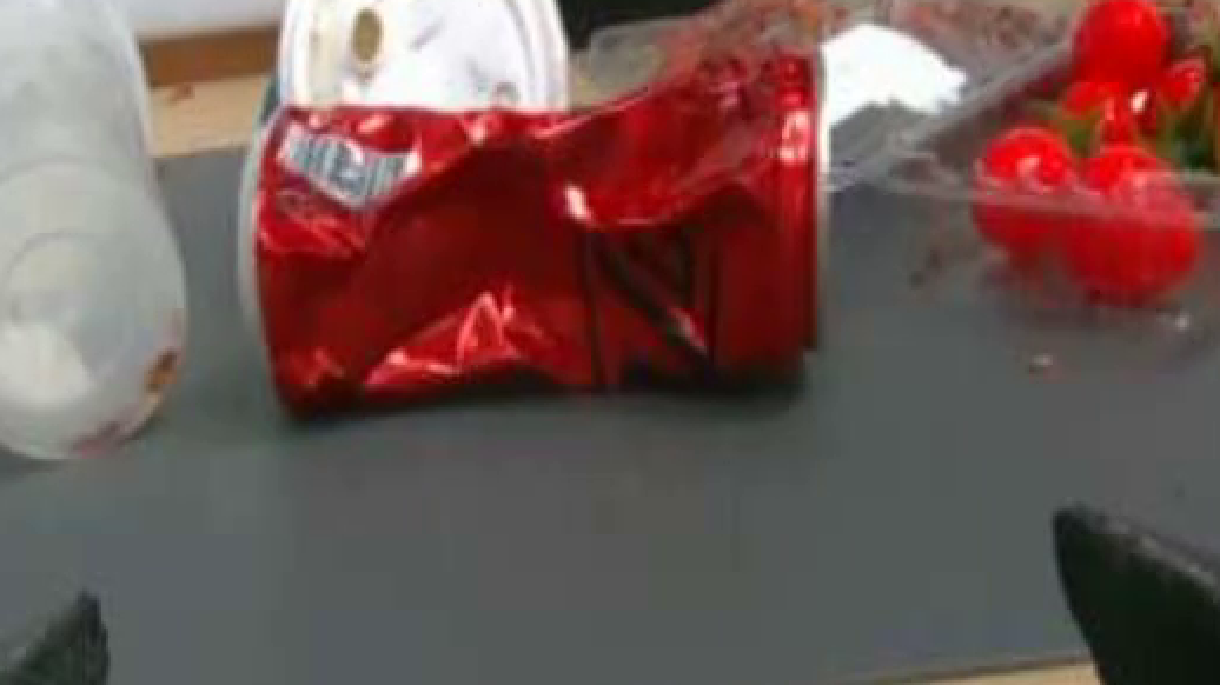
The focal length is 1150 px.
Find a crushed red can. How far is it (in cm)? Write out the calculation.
Position in the image: (615, 245)
Opposite edges: (242, 252), (818, 215)
Size in the image = sqrt((818 - 242)^2 + (252 - 215)^2) = 577 px
Physical size: about 12.8 cm
Depth = focal length * physical size / size in the image = 1150 * 12.8 / 577 = 25.5 cm
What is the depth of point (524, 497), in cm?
24.5
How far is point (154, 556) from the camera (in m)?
0.242
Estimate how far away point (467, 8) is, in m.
0.335
